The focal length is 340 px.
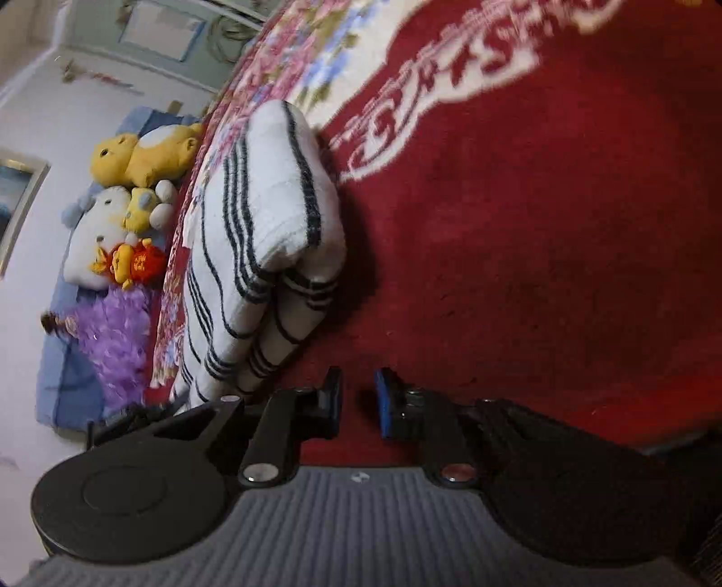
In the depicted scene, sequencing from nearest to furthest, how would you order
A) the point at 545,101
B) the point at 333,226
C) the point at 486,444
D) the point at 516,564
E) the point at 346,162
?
the point at 516,564 → the point at 486,444 → the point at 545,101 → the point at 333,226 → the point at 346,162

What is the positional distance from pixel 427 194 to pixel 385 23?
231mm

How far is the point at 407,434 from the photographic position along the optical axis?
3.50 inches

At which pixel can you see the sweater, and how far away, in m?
(265, 203), 0.188 m

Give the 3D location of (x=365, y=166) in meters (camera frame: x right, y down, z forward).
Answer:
(0.003, -0.087, 0.217)

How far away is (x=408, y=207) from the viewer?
17.7 centimetres

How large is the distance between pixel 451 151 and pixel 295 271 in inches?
4.15

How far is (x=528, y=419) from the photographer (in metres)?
0.07

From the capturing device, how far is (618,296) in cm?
8.9

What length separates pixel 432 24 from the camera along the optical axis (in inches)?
7.59

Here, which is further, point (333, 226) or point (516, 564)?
point (333, 226)

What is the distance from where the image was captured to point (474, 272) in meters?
0.14

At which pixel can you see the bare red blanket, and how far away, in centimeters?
(518,225), 12.5 centimeters

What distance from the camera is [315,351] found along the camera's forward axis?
220 mm

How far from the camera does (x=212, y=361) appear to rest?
22.3 centimetres

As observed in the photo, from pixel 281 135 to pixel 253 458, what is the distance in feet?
0.77

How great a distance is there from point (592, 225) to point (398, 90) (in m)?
0.17

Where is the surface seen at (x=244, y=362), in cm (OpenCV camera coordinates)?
(-8.4, 4.9, 22.9)

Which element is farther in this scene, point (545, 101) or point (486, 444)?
point (545, 101)
